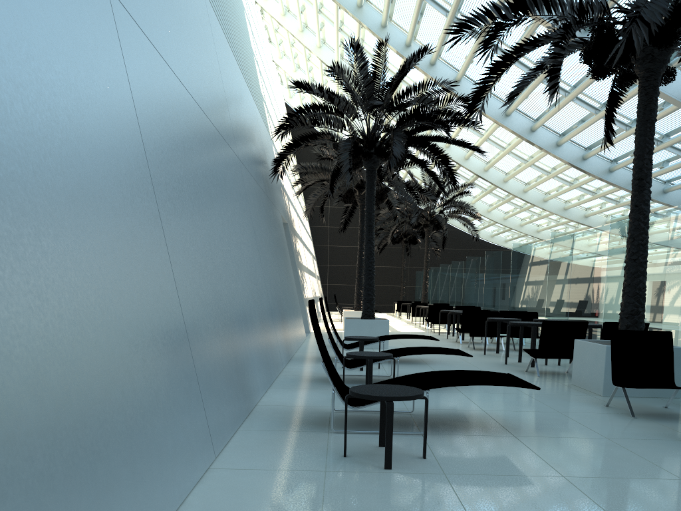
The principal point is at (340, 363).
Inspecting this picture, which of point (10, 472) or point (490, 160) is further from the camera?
point (490, 160)

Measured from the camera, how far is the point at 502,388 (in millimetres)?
7743

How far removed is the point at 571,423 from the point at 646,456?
1.14 m

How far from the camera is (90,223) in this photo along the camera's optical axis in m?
2.80

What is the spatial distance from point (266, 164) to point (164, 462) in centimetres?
1161

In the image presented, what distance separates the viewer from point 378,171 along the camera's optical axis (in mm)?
15056

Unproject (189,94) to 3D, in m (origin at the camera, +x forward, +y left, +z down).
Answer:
(5.89, 1.54, -2.73)

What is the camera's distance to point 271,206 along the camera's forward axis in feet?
41.3

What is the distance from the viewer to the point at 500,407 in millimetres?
6437

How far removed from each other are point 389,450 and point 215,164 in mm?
4240

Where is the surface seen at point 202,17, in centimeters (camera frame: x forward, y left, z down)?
(790, 188, -471)

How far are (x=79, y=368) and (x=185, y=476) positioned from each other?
1.25 m

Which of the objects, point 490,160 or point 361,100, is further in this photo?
point 490,160

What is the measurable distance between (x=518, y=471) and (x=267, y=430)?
7.08 feet

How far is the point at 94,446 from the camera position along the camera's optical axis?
239cm

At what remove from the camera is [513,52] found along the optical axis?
26.6 feet

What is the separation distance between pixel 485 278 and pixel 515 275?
2847 millimetres

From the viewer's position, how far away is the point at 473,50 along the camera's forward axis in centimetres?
1598

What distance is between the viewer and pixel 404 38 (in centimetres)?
1826

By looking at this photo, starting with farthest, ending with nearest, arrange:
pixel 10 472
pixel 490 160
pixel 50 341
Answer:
pixel 490 160 → pixel 50 341 → pixel 10 472

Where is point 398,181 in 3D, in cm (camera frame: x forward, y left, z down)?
(1720, -173, -538)

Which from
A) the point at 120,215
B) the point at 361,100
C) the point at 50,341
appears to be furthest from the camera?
the point at 361,100

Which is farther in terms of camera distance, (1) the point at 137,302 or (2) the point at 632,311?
(2) the point at 632,311
